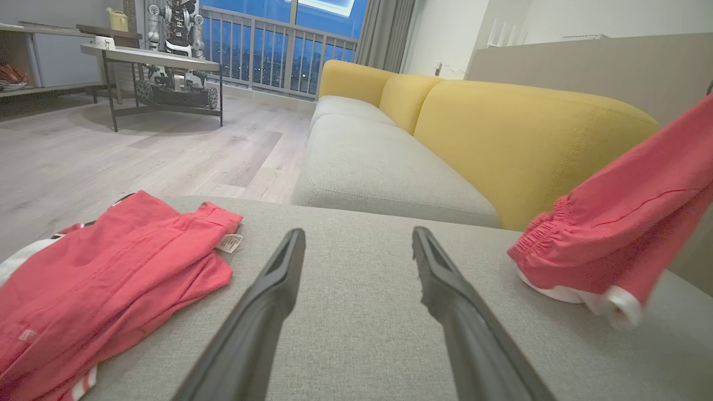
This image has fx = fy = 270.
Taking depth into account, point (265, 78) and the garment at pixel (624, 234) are 4.1 m apart.
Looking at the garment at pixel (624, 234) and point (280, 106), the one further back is point (280, 106).
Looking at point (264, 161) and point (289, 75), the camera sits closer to point (264, 161).
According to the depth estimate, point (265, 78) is 3.6 m from the camera.
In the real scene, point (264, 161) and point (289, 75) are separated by 2.5 m, point to point.
